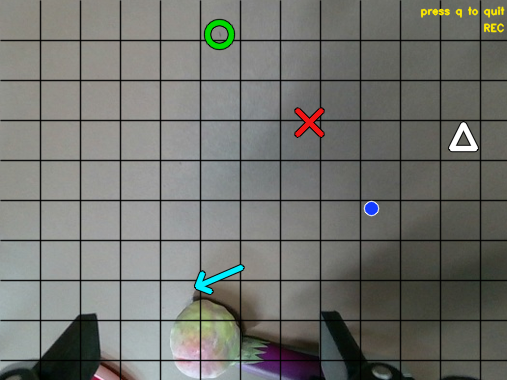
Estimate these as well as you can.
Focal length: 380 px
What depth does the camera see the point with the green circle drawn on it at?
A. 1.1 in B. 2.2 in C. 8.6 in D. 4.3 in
C.
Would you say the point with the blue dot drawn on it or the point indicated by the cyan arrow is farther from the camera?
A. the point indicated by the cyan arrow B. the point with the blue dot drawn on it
A.
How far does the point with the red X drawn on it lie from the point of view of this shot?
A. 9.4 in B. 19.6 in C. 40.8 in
A.
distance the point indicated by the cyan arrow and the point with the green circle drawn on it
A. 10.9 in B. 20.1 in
A.
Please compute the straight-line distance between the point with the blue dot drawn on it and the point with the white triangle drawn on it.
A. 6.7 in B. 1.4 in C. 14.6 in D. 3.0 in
D.
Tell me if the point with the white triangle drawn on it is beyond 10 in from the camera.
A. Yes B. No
B.
